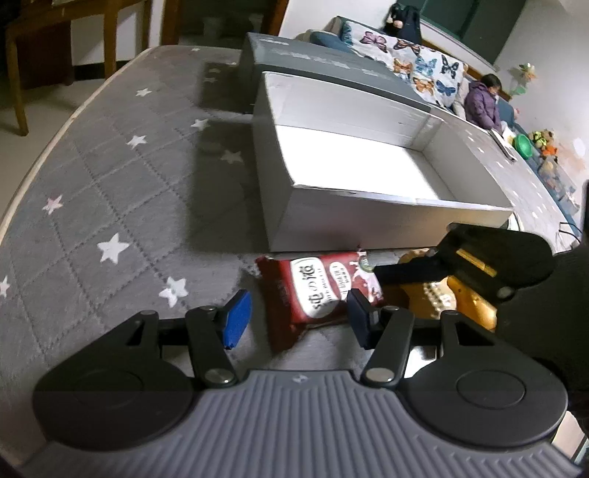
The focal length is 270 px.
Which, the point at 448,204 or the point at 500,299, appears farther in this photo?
the point at 448,204

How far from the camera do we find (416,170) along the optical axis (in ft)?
1.135

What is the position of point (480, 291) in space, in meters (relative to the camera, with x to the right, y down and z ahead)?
(0.118, 0.040, 0.149)

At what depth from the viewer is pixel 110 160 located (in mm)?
213

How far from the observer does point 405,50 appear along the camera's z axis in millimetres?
1568

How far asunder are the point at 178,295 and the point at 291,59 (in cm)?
31.9

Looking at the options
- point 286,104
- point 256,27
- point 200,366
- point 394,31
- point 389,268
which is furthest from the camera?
point 256,27

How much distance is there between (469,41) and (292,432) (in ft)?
12.338

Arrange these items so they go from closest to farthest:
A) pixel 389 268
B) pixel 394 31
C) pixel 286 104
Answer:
pixel 389 268, pixel 286 104, pixel 394 31

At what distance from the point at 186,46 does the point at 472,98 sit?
229.7 cm

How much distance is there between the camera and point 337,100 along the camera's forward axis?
11.74 inches

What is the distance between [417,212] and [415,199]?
14 mm

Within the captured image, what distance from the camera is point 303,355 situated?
0.161 meters

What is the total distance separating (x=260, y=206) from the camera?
22.9cm

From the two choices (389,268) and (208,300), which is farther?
(389,268)

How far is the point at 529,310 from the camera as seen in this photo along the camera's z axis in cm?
11.2

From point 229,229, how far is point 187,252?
3.8 cm

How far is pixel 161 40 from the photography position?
56.66 inches

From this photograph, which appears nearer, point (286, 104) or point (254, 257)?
point (254, 257)

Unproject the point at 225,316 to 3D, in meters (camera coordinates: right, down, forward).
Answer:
(-0.029, 0.033, 0.100)

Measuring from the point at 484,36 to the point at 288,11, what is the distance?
2586 millimetres

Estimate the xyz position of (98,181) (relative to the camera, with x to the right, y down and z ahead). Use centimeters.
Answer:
(-18.1, -4.4, 19.4)

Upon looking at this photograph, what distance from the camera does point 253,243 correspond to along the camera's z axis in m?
0.204
